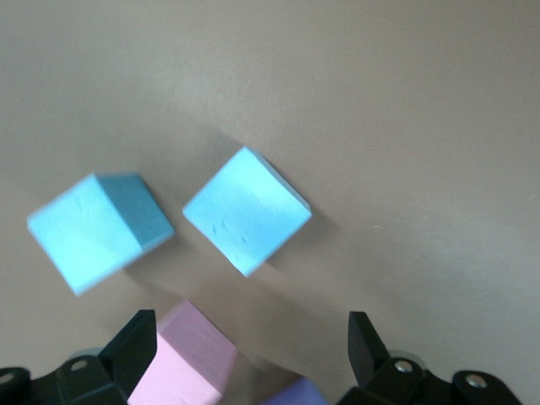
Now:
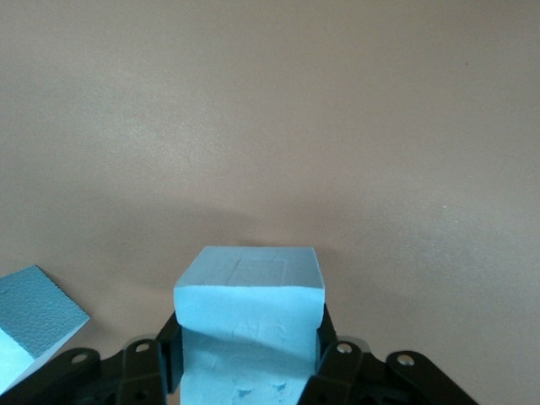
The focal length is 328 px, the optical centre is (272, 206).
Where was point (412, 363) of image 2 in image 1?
on the gripper
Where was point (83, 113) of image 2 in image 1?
[211, 44]
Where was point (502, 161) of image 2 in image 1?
out of view
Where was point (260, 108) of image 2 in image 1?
[373, 70]
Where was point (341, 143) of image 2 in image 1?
[441, 118]
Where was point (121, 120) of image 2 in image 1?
[244, 56]
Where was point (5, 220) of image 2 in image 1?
[121, 128]
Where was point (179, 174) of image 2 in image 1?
[285, 116]
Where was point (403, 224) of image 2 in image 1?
[482, 206]
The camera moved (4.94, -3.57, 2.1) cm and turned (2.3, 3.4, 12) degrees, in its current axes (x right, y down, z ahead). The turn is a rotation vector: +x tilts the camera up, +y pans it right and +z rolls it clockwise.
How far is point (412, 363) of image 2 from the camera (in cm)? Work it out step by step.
Same point in image 1: it moves with the camera, so can't triangulate
Depth ≈ 10.3 cm
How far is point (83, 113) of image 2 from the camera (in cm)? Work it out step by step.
Same point in image 1: (211, 44)
Lens distortion: small
Corrected for the turn = (211, 44) rotated by (-2.3, -3.4, -12) degrees = (161, 76)
Disparity in x = 161 - 83 = 78 px
Pixels from centre = 161 - 272 = -111 px
Depth = (focal length * move right - pixels from centre * move ahead) / disparity = (328 * 4.94 - (-111) * 2.1) / 78 = (1620.32 - (-233.1)) / 78 = 1853.42 / 78 = 23.8 cm
